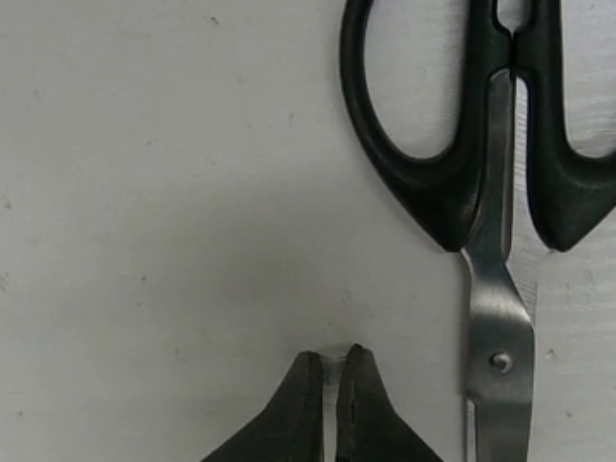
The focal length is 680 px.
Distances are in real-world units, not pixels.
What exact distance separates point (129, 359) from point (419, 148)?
83mm

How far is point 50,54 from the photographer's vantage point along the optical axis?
0.150 m

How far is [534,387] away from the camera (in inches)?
5.61

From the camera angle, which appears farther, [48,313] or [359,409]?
[48,313]

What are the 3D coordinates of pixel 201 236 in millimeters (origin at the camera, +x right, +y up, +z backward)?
(-23, -1, -151)

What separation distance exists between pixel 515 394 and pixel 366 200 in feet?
0.171

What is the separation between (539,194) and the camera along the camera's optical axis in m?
0.129

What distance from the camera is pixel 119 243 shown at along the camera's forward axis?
15.6 centimetres

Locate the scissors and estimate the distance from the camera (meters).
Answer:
(498,289), 0.136 meters

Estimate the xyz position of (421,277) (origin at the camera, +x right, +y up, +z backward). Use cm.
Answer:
(2.4, -1.0, -14.3)

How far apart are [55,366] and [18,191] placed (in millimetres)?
42

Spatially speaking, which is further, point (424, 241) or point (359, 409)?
point (424, 241)

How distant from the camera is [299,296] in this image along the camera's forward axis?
149 mm

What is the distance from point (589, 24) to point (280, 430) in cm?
9.2

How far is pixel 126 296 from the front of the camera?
0.158 metres

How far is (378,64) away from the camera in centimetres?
13.5

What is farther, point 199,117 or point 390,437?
point 199,117

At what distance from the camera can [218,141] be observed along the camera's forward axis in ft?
0.479
